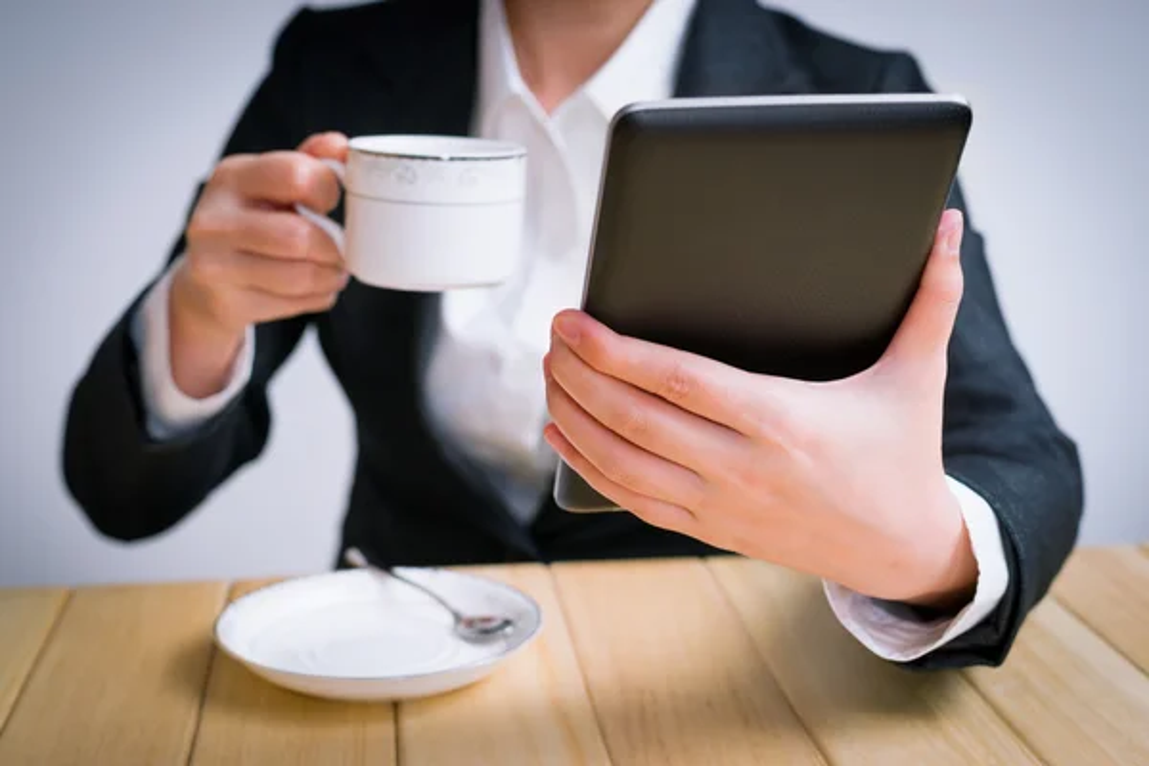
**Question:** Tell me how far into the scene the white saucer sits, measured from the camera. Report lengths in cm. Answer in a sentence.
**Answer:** The range from the camera to the white saucer is 95.7 centimetres.

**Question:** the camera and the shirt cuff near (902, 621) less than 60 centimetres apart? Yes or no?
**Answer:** no

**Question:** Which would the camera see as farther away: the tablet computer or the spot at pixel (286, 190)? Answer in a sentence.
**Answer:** Between the tablet computer and the spot at pixel (286, 190), the greater distance from the camera belongs to the spot at pixel (286, 190).

